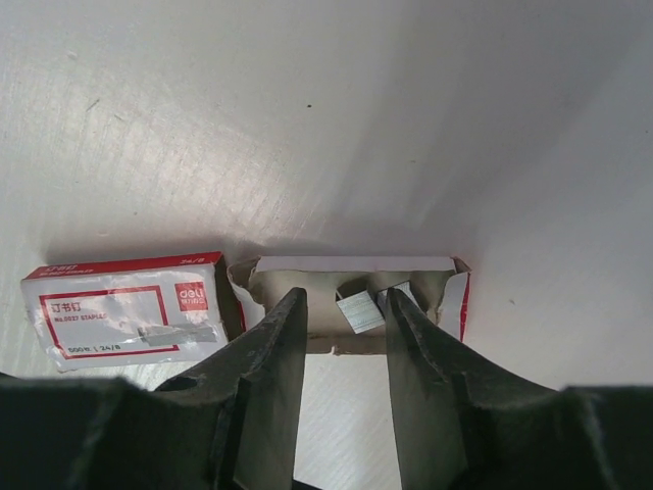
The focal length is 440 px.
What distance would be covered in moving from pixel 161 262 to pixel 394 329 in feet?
0.269

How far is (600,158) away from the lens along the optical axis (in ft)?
0.423

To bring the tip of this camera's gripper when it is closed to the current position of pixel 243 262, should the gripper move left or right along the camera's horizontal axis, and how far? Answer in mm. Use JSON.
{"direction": "left", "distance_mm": 35}

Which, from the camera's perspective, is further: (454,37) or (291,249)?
(291,249)

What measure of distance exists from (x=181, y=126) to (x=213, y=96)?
14 mm

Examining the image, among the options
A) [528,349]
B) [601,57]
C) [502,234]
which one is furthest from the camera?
[528,349]

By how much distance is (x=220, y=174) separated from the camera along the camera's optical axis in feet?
0.461

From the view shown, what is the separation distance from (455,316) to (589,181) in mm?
62

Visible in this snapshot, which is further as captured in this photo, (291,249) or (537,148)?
(291,249)

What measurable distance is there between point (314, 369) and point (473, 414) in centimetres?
14.3

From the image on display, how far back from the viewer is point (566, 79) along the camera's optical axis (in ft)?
0.391

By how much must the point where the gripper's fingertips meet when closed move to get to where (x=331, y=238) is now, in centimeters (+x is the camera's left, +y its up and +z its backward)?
(0.5, 2.0, 0.0)

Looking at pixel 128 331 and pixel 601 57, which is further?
pixel 128 331

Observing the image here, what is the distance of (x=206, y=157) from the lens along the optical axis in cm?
13.8

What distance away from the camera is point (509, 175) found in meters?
0.134

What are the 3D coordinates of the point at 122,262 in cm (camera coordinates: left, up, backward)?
(7.0, -0.6, -15.4)

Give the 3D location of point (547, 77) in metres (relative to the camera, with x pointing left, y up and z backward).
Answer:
(-0.062, 0.047, -0.119)

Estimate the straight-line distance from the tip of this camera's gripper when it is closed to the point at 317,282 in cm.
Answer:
1.0

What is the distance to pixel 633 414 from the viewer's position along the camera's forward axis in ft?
0.102

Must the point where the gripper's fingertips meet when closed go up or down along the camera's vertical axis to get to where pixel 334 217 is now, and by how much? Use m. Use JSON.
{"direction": "up", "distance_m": 0.026}

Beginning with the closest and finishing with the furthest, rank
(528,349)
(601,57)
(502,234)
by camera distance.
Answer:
(601,57), (502,234), (528,349)

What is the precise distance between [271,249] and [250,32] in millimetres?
68

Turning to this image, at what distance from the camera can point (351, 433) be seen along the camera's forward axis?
197 mm

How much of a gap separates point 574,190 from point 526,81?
39 millimetres

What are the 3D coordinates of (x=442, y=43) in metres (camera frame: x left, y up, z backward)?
(-0.032, 0.055, -0.117)

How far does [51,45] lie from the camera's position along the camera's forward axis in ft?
0.413

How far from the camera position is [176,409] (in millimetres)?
41
